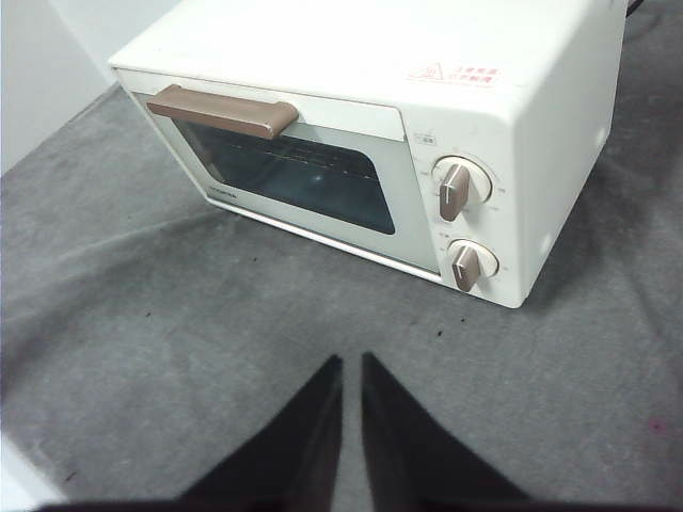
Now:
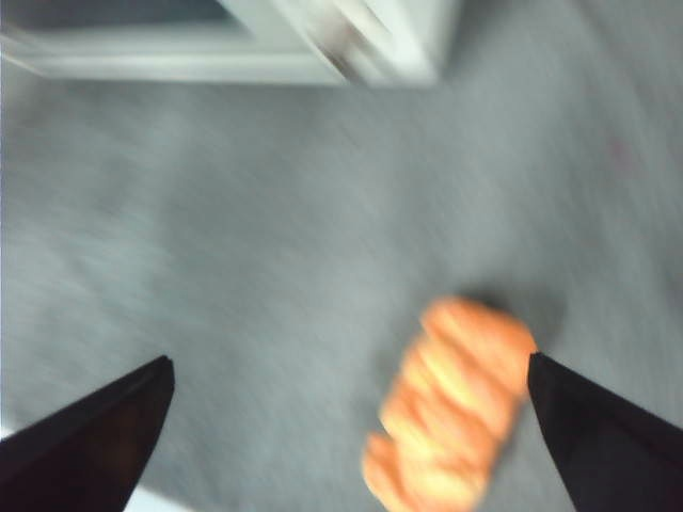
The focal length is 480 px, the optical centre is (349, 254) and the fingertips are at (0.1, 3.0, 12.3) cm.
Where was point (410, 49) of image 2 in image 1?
[511, 286]
